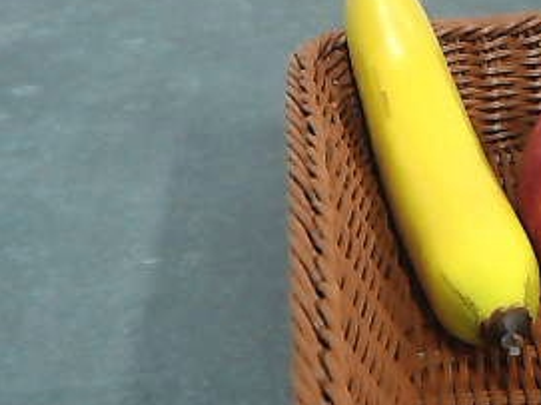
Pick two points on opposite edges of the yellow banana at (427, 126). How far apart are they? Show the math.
Actual span ≈ 3.7 cm
Edge pixels: (373, 151), (464, 110)
Apparent span = sqrt((464 - 373)^2 + (151 - 110)^2) = 100 px
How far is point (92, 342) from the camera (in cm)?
32.5
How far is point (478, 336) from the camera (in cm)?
27.1
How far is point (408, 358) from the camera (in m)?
0.288
